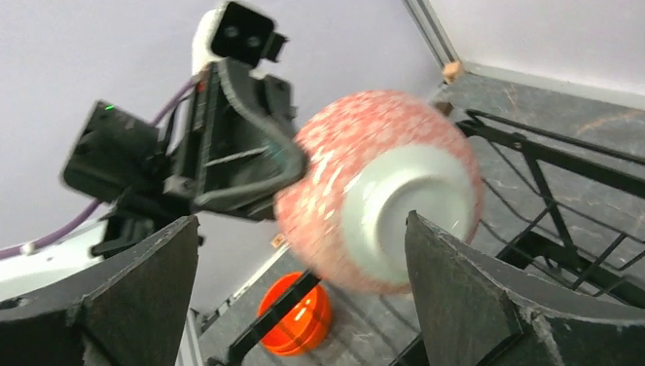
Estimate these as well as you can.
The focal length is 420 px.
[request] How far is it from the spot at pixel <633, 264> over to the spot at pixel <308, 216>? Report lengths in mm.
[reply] 398 mm.
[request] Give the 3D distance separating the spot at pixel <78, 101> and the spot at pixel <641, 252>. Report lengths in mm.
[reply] 739 mm.
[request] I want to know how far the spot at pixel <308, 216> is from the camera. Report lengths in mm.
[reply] 200 mm.
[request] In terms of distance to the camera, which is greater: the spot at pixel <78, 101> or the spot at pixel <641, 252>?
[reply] The spot at pixel <78, 101>.
